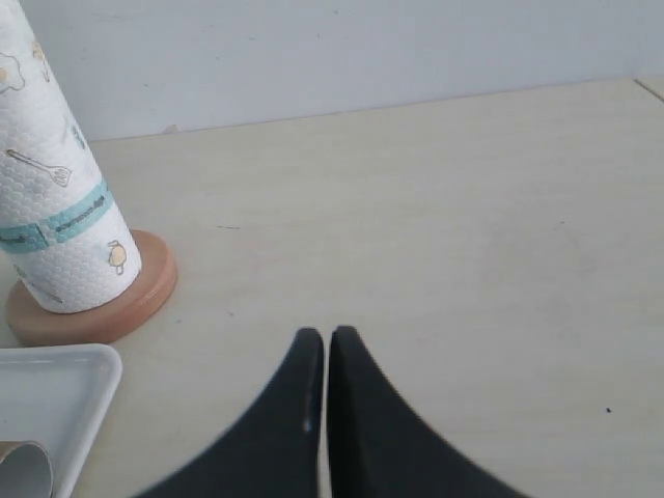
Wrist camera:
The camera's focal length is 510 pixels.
Prompt: Relative to pixel (440,328), how far back does pixel (195,181) sit? Use inches. Number only.
Response: 8.5

Prompt: Measure the straight-line distance from pixel (440,328) to pixel (336,255). Use inches. Number only.
Response: 4.4

Prompt: How far away from the viewer does pixel (449,62) sit? Use inches. Number only.
Response: 24.3

